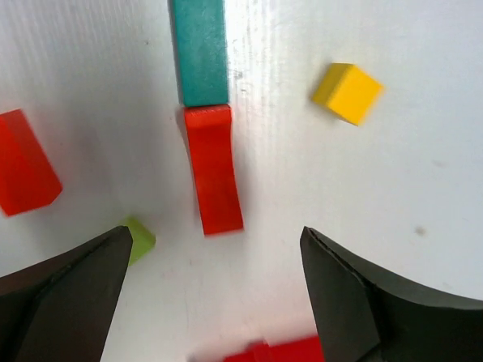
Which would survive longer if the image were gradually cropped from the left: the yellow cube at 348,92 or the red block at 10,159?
The yellow cube.
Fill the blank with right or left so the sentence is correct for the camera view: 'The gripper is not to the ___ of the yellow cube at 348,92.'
Right.
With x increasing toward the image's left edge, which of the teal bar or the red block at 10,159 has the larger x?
The red block.
